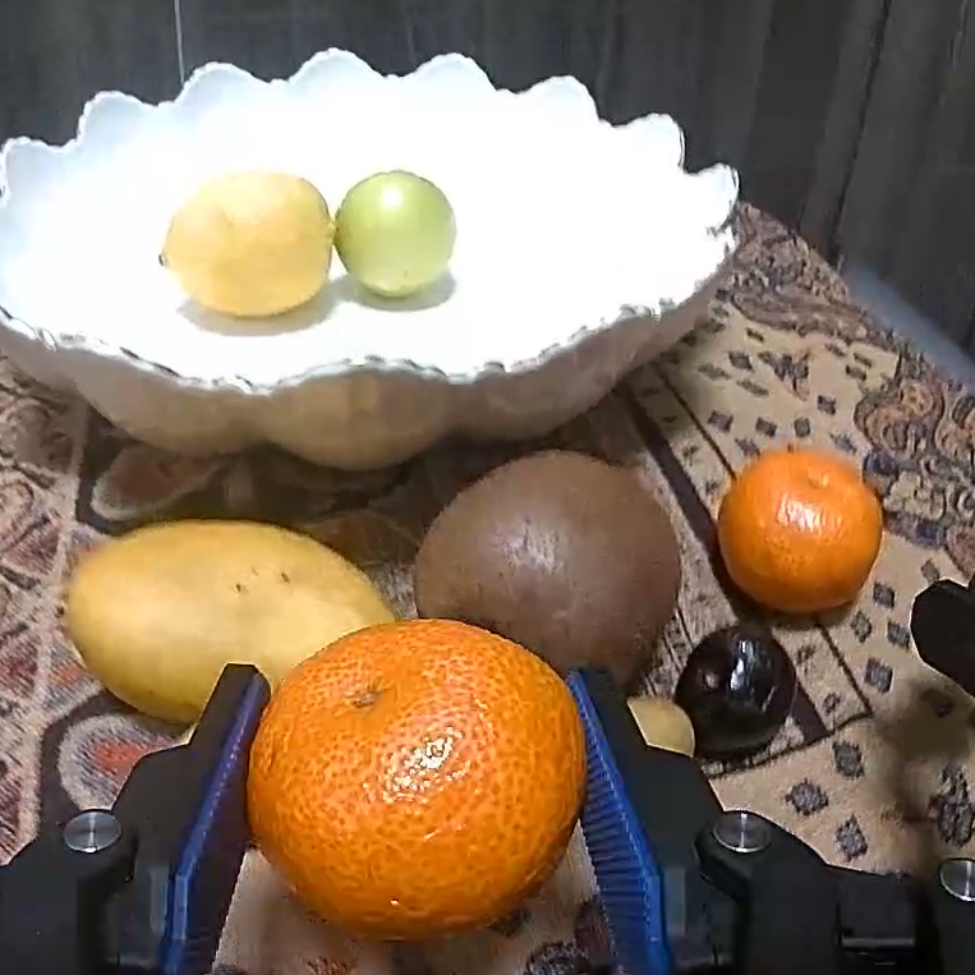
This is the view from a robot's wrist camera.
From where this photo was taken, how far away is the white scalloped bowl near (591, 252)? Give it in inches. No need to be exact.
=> 12 inches
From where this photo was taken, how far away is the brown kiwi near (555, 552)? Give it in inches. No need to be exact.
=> 6 inches
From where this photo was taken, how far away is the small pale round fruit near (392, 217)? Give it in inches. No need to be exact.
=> 11 inches
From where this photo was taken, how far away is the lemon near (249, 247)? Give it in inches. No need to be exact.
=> 10 inches
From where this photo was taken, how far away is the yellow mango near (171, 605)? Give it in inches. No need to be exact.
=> 6 inches
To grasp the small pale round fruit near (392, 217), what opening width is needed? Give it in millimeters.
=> 44 millimeters
